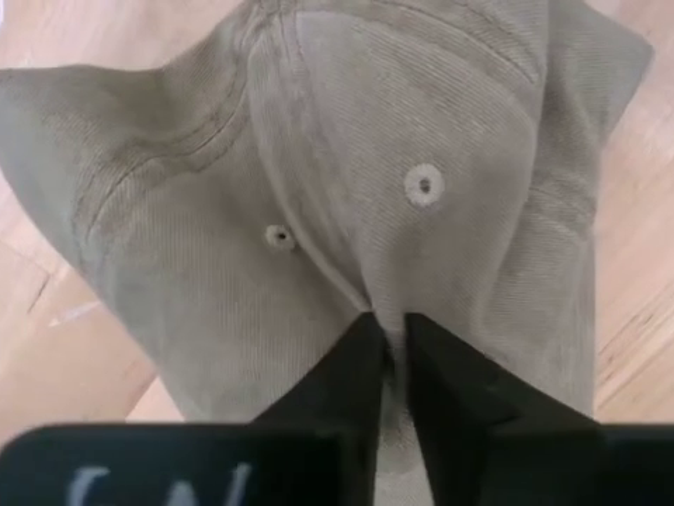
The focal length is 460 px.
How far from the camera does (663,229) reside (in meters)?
0.152

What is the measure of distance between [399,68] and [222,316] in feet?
0.243

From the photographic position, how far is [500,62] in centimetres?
10.9

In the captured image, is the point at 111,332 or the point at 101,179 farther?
the point at 111,332

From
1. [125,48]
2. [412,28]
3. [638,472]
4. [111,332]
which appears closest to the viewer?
[638,472]

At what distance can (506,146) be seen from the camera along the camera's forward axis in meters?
0.112

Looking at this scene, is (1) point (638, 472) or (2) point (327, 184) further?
(2) point (327, 184)

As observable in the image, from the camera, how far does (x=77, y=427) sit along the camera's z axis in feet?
0.117

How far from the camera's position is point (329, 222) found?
118mm

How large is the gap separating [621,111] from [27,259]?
0.206 meters

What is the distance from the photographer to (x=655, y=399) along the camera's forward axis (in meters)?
0.169

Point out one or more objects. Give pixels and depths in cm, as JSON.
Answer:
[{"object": "khaki hat", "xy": [323, 198], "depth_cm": 11.7}]

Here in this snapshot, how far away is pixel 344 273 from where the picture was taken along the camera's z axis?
0.393ft

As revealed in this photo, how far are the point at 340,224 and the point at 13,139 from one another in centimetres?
8.1

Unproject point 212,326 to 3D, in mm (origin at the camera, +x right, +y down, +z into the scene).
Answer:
(-31, 19, 116)

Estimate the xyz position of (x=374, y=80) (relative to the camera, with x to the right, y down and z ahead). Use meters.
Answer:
(0.009, -0.040, 0.106)

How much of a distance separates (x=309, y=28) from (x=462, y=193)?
54 millimetres

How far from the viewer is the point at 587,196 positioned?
0.133 m
